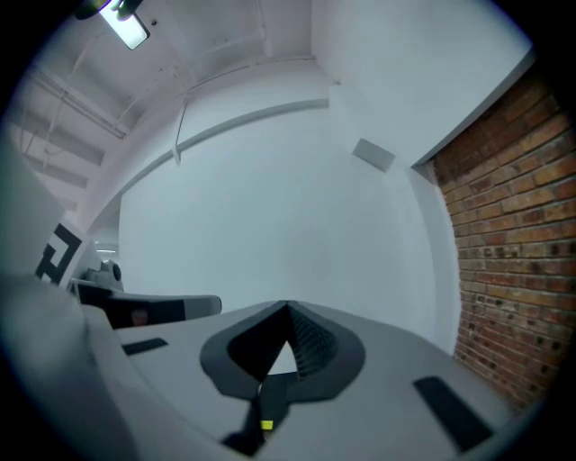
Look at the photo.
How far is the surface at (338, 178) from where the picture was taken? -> Approximately 709 mm
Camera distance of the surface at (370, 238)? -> Approximately 651 mm
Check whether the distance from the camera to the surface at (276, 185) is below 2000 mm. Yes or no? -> Yes
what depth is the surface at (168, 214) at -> Approximately 770 mm
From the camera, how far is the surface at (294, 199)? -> Approximately 712 mm
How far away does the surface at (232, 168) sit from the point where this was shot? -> Approximately 772 mm
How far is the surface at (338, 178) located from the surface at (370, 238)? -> Approximately 369 mm
